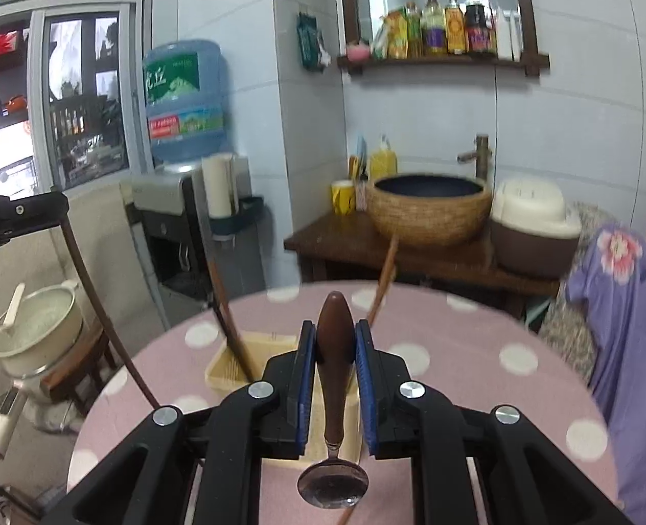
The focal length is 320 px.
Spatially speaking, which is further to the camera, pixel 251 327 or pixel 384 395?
pixel 251 327

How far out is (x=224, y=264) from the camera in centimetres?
98.6

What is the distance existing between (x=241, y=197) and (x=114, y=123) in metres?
0.594

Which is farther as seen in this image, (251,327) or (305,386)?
(251,327)

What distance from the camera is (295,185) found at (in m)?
0.981

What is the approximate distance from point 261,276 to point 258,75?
2.337 feet

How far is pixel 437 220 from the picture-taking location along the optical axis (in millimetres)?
736

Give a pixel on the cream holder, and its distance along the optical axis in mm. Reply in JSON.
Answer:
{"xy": [233, 364], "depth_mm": 305}

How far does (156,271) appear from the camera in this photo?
3.459ft

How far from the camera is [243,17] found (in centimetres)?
75.2

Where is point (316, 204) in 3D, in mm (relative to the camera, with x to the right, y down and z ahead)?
(-25, -205, 1096)

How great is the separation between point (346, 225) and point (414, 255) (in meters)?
0.313

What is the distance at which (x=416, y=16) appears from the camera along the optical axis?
0.784 m

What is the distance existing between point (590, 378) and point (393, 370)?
81.5 cm

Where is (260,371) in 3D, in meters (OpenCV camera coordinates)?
(-0.069, 0.120, 0.327)

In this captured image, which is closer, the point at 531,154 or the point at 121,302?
the point at 531,154

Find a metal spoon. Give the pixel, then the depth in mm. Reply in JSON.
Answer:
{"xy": [334, 482], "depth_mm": 91}

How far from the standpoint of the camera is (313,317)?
591 millimetres

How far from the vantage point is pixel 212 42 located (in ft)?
2.453
